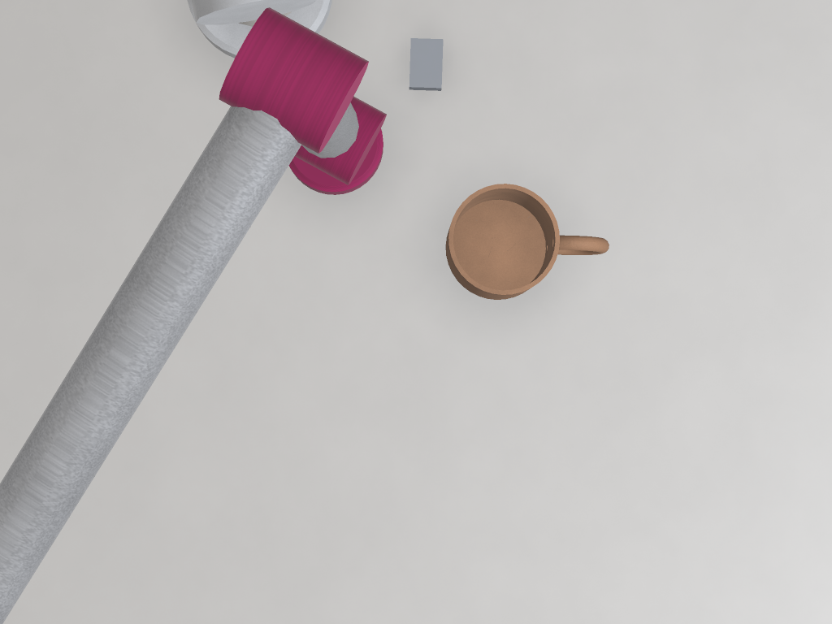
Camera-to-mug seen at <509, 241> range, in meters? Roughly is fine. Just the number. 1.8
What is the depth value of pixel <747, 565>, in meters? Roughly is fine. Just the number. 1.8
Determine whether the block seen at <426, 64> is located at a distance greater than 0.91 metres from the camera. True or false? true
